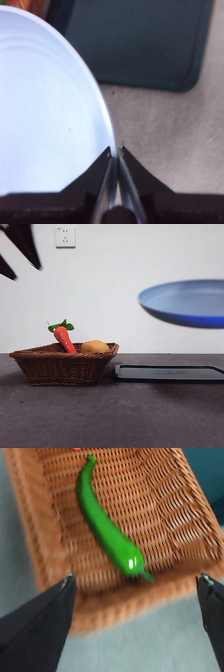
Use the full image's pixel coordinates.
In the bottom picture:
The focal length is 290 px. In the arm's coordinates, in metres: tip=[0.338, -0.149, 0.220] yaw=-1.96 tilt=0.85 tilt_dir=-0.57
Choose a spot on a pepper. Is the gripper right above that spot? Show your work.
Pepper: pixel (108, 531)
Spot straight below the gripper: (106, 626)
Gap right in the picture ≈ -0.001 m
Gap up in the picture ≈ 0.098 m
Picture right, in the arm's axes = (cos(yaw), sin(yaw)) = (cos(-1.96), sin(-1.96)) = (-0.379, -0.925)
Picture up, in the arm's axes = (-sin(yaw), cos(yaw)) = (0.925, -0.379)
Move = gap right · picture right + gap up · picture up = -0.001 · (-0.379, -0.925) + 0.098 · (0.925, -0.379) = (0.091, -0.036) m
New position = tip + move = (0.338, -0.149) + (0.091, -0.036) = (0.429, -0.185) m
Length of the move = √(0.091² + (-0.036)²) = 0.098 m
Lined up (within 0.02 m)? 0.098 ≥ 0.02, so no
